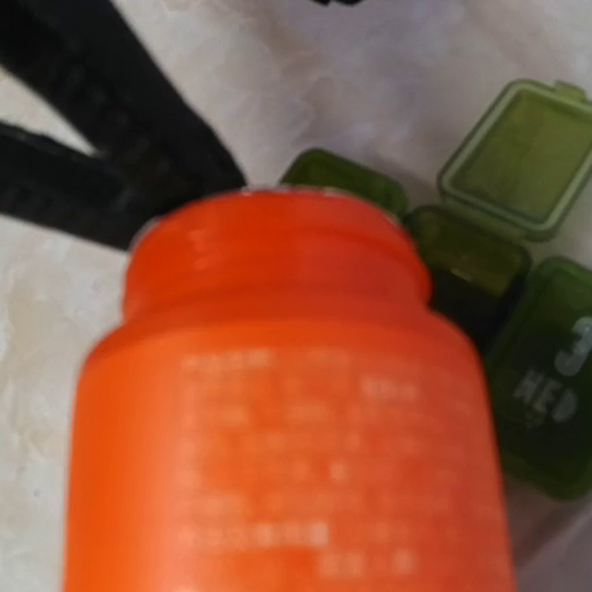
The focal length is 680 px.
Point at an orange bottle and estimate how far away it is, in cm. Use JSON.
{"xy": [284, 471], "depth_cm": 5.7}
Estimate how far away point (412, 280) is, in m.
0.082
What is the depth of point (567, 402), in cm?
11.2
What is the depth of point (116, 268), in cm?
18.5
